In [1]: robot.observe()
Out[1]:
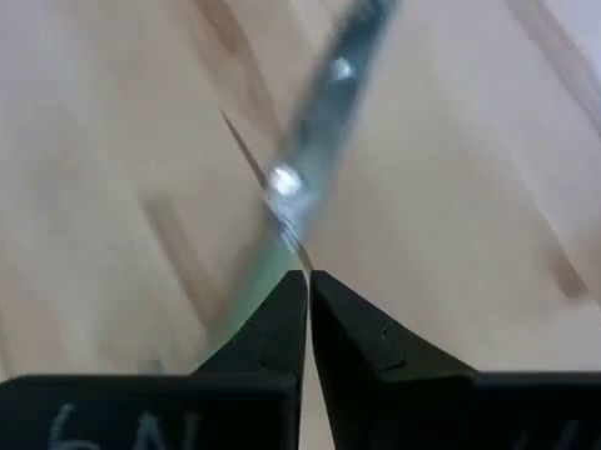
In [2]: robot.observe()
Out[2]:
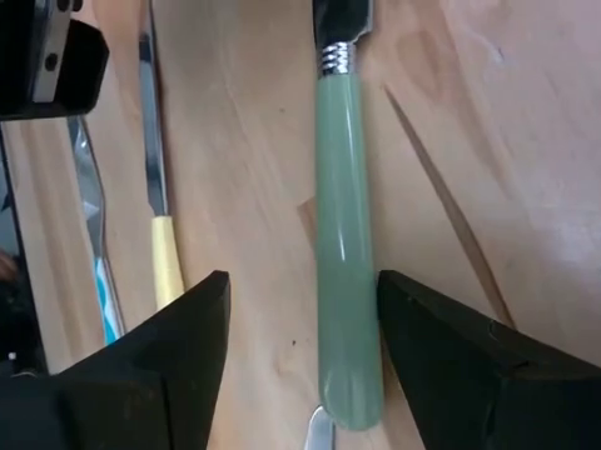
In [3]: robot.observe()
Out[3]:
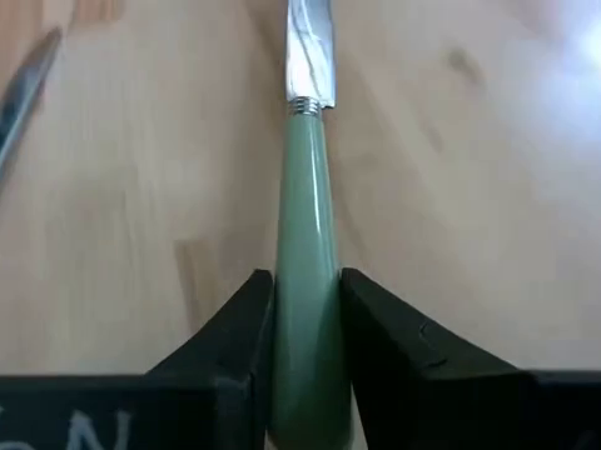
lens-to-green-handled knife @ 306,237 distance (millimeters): 106
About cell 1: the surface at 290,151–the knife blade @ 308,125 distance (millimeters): 12
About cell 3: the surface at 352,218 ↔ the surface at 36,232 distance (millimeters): 111
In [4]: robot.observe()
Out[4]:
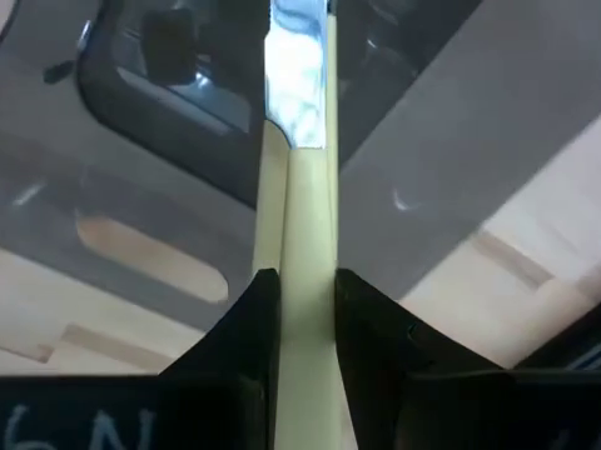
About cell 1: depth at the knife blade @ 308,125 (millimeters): 155
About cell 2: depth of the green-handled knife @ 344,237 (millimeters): 106
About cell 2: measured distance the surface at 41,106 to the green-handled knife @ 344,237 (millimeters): 108
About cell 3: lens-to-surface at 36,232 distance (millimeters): 138
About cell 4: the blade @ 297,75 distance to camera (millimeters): 119
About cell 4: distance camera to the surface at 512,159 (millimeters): 208
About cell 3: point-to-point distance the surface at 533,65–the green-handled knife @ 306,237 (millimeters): 131
